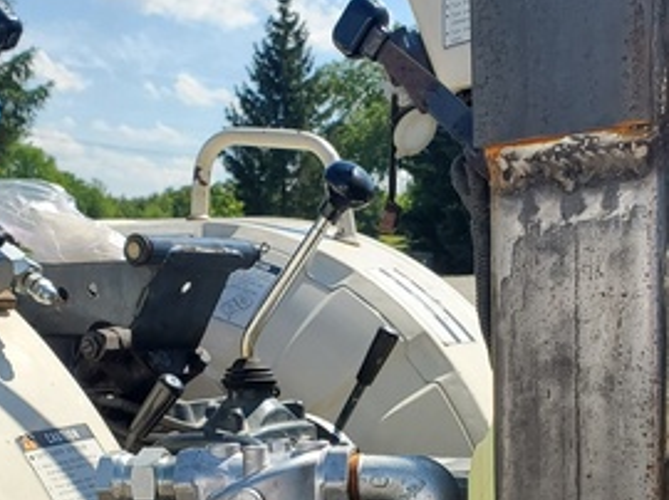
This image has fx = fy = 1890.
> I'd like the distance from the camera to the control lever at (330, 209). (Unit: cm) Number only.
147.5
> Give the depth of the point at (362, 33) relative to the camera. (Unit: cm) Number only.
125.9
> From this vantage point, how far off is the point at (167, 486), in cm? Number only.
110.3
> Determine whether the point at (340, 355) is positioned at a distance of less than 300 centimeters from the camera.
Yes.
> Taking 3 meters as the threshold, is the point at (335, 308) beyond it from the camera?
No.
